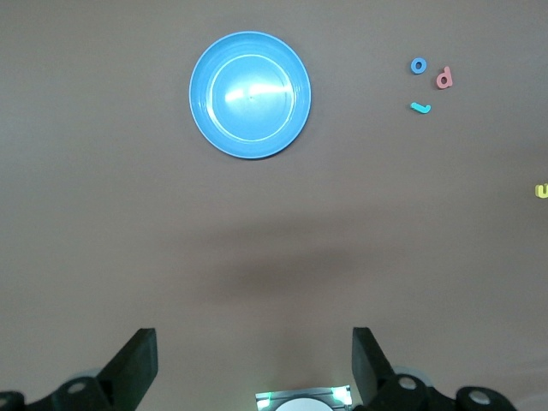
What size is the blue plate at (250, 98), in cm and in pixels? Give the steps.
Actual size ≈ 20.0 cm
Opposite edges: (250, 32), (250, 158)
Size in the image = 158 - 32 = 126 px
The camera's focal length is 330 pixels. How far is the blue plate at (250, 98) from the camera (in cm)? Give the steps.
Depth = focal length * actual size / size in the image = 330 * 20.0 / 126 = 52.4 cm
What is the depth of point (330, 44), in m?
0.54
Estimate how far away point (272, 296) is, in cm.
63.0
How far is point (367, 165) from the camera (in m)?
0.58
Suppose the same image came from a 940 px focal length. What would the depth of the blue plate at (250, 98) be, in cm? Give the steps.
Depth = focal length * actual size / size in the image = 940 * 20.0 / 126 = 149.2 cm
